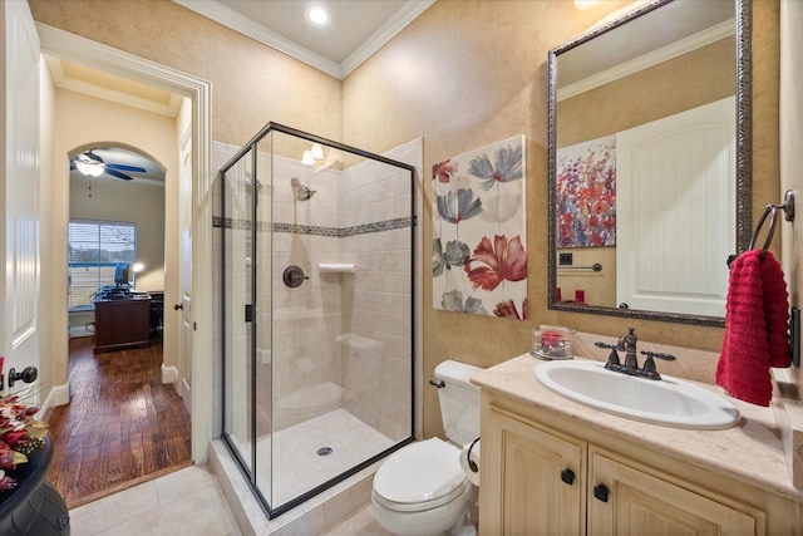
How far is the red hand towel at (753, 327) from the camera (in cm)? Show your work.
Edge pixels: (769, 250), (748, 403)
Physical size ≈ 36.2 cm
Apparent size = √((769 - 748)² + (403 - 250)²) = 154 px
Focal length ≈ 320 px
Distance from the camera = focal length × physical size / apparent size = 320 × 36.2 / 154 = 75.2 cm
